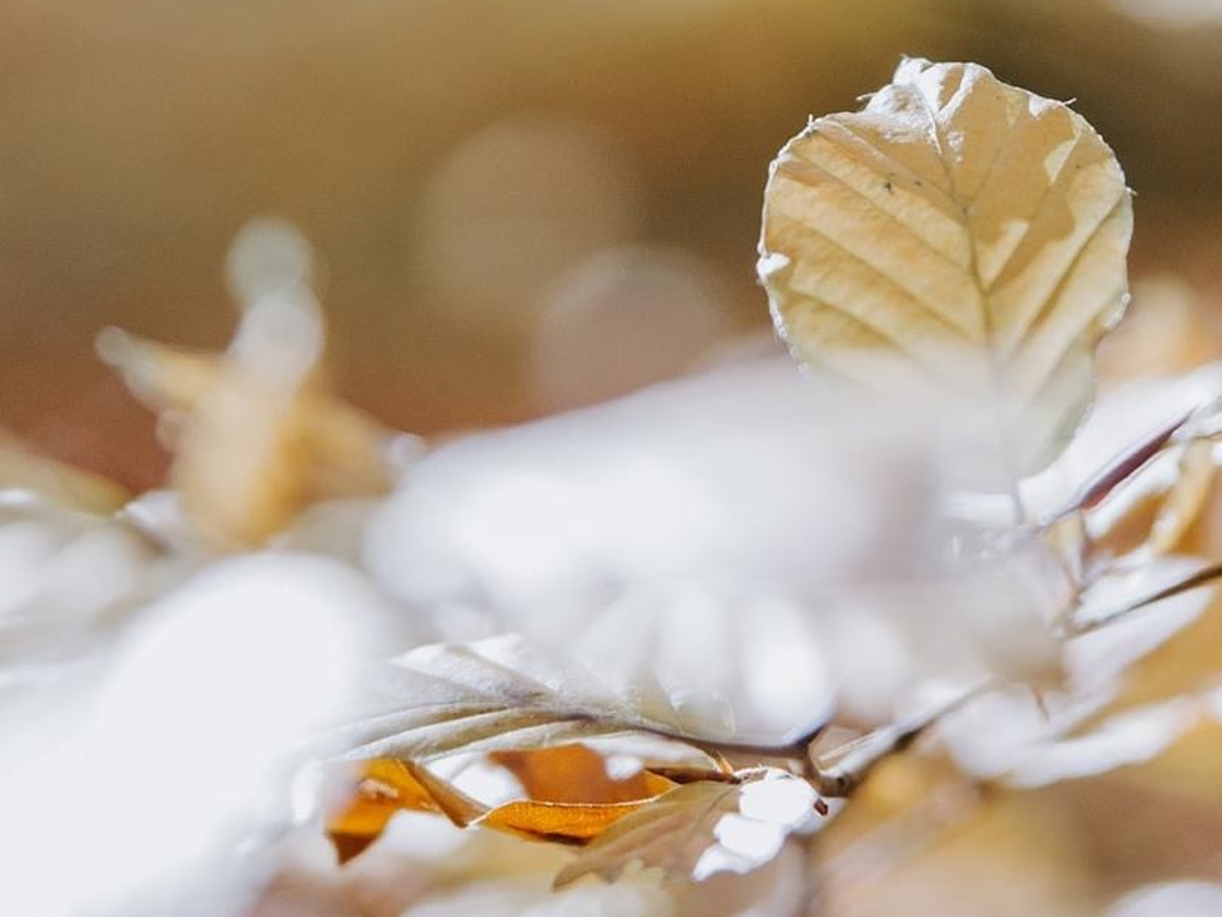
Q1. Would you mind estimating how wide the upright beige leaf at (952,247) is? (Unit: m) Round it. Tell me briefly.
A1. Around 0.05 m, I'd say.

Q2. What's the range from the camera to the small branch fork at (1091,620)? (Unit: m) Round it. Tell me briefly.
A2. Close to 0.39 m.

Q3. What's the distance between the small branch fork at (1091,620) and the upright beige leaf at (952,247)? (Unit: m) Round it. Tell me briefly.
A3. Looks like 0.05 m.

